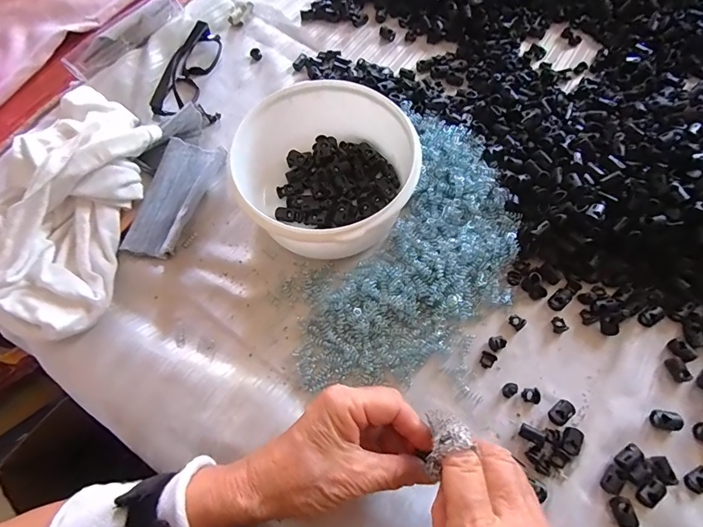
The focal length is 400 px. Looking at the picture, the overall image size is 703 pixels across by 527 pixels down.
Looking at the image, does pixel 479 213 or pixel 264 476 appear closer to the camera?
pixel 264 476

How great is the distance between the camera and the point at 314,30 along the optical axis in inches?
19.68

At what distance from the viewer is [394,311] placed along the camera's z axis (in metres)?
0.345

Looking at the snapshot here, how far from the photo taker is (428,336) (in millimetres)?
339

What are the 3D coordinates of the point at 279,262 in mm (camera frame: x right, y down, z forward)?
(-67, -1, 378)

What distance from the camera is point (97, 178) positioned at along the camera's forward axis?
0.367m

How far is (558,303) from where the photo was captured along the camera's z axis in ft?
1.149

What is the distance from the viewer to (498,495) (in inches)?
8.03

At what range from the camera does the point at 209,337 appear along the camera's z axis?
35.9 centimetres

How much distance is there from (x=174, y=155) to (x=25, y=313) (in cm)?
19.1

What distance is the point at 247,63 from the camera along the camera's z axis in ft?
1.598

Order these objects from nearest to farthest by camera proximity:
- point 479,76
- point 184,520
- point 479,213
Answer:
point 184,520
point 479,213
point 479,76

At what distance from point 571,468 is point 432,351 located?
13.4 cm

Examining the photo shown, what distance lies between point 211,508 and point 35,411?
0.669 meters

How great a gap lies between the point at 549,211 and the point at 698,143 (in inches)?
5.81

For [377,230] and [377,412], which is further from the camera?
[377,230]

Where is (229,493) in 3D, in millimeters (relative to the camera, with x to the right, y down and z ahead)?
(-71, 135, 235)

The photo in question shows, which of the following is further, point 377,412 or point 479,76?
point 479,76

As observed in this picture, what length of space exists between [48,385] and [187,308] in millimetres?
469

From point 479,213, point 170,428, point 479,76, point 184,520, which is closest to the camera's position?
point 184,520

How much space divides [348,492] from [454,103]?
377mm

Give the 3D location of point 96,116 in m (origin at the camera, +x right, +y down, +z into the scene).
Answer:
(-0.247, -0.143, 0.391)

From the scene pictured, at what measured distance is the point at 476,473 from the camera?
0.206 meters
